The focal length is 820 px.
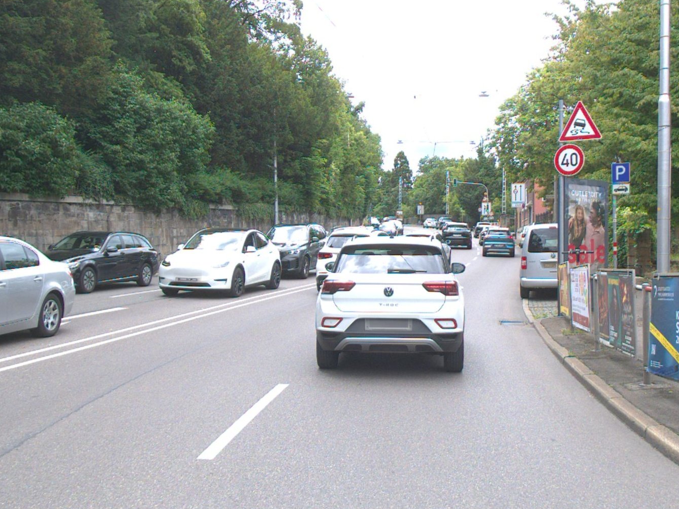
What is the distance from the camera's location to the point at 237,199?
39217 mm

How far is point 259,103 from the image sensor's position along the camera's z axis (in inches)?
1576

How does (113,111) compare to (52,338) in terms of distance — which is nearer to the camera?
(52,338)

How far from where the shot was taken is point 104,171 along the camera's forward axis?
27522mm

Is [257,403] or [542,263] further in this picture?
[542,263]

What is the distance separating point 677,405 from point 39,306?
28.9 feet

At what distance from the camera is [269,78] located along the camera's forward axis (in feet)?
135

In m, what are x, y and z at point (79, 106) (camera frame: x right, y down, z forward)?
(-9.46, -5.14, 30.24)

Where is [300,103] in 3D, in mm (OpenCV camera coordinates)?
(-2213, -8154, 46361)

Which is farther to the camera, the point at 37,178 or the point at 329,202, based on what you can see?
the point at 329,202

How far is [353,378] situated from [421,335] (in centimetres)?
102

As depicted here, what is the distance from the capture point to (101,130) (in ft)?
92.4

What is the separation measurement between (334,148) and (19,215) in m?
39.2

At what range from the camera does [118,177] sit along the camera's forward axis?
2792cm

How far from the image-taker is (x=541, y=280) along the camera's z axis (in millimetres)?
20298

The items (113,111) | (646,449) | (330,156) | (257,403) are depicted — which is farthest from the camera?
(330,156)

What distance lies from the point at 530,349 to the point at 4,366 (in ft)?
22.9

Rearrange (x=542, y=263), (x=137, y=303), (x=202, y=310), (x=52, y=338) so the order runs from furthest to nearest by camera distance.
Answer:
(x=542, y=263) > (x=137, y=303) > (x=202, y=310) > (x=52, y=338)

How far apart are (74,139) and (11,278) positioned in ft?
46.6

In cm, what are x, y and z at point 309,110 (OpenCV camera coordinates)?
(-175, -791, 4726)

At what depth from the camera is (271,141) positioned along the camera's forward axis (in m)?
43.0

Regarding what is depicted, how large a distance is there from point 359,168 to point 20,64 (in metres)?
46.8

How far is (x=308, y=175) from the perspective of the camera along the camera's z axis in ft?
165
